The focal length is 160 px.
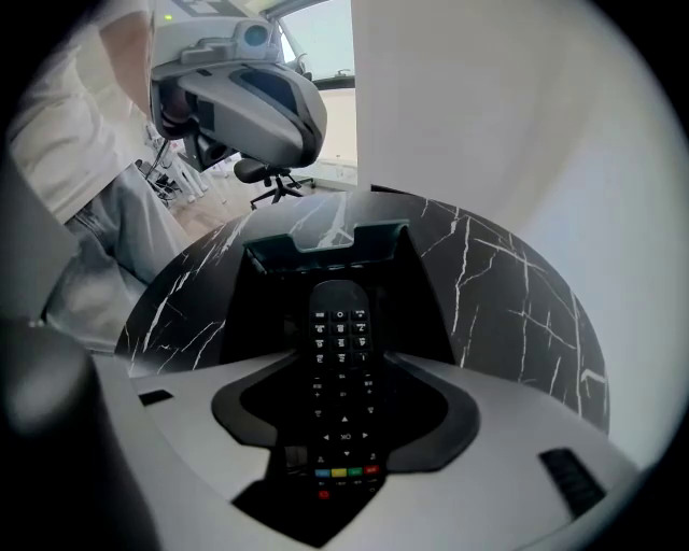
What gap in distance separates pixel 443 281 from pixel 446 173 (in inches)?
48.68

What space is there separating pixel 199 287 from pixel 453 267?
11.32 inches

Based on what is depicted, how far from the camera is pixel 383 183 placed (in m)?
1.22

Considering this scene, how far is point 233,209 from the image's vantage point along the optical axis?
1.38 meters

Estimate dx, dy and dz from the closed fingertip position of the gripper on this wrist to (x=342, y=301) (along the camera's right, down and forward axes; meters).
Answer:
(0.006, -0.034, 0.003)

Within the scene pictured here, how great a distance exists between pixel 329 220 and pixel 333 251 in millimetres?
79

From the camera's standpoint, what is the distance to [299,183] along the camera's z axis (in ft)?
4.39

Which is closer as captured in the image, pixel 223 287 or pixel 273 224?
pixel 223 287

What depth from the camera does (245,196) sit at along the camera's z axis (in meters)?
1.49

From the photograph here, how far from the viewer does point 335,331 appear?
10.3cm

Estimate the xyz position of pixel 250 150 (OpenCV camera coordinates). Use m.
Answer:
(-0.051, -0.067, 0.068)

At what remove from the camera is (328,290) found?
4.37 inches

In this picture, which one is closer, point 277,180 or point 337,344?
point 337,344

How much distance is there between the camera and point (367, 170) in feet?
3.86

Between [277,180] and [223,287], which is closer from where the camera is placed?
[223,287]

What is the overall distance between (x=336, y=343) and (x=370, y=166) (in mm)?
1383

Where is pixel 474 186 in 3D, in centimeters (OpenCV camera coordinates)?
(92.1, -62.4, 89.8)

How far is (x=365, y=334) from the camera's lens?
0.10 meters

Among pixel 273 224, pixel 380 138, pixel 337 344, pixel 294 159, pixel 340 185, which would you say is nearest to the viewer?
pixel 294 159

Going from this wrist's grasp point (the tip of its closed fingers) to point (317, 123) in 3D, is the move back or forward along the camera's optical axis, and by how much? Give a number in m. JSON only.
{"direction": "back", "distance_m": 0.037}

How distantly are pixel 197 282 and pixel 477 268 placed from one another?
326mm

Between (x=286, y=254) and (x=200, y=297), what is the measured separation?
0.13 metres

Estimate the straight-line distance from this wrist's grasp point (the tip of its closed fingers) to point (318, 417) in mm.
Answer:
46

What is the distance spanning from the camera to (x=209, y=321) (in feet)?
0.44

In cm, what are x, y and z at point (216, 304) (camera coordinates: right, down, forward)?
(-13.5, 3.2, 14.5)

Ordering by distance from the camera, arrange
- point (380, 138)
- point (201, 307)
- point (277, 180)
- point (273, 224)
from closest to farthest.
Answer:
point (201, 307) < point (273, 224) < point (380, 138) < point (277, 180)

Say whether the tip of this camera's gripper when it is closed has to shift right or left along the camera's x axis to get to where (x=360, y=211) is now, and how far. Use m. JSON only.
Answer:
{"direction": "right", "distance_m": 0.026}
